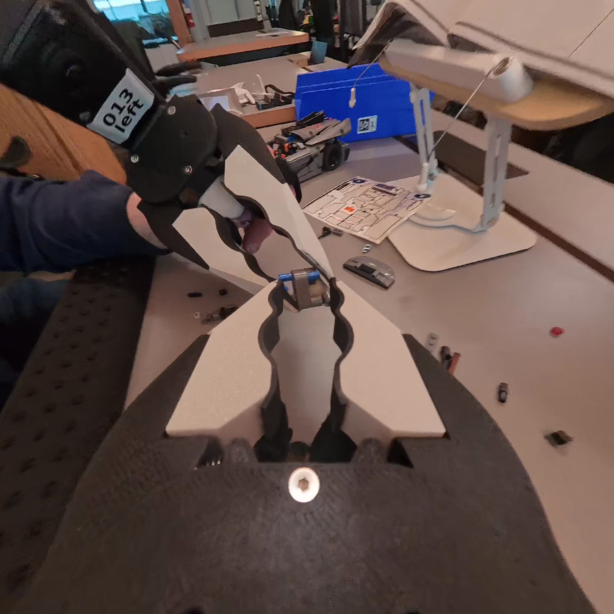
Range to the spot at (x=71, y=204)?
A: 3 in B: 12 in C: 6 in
B: 12 in
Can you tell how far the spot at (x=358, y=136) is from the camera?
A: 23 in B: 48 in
A: 23 in
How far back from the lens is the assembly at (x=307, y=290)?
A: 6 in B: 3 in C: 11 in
A: 6 in
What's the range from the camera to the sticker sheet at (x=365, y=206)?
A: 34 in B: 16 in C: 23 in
B: 16 in
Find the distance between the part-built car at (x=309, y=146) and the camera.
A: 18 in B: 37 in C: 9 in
A: 18 in
